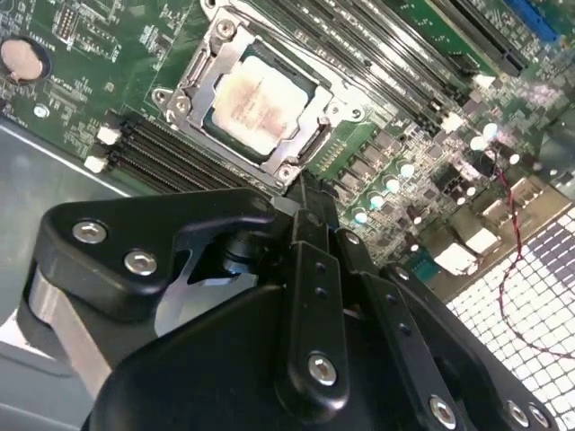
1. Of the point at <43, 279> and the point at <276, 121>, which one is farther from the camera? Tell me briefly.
My answer is the point at <276, 121>.
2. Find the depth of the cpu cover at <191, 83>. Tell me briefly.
That's 18.7 cm.
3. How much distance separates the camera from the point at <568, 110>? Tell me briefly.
It's about 19.8 cm away.
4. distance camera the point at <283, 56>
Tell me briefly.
That's 18.3 cm.
